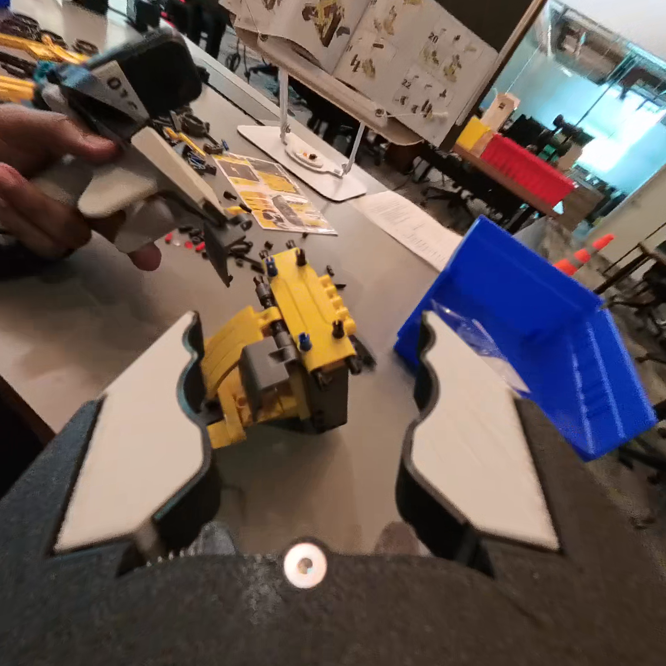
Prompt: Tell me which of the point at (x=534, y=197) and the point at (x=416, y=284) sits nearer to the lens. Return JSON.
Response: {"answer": "point at (x=416, y=284)"}

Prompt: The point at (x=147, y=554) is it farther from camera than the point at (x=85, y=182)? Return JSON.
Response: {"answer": false}

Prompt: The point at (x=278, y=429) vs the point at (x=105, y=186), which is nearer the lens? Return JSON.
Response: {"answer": "point at (x=105, y=186)"}

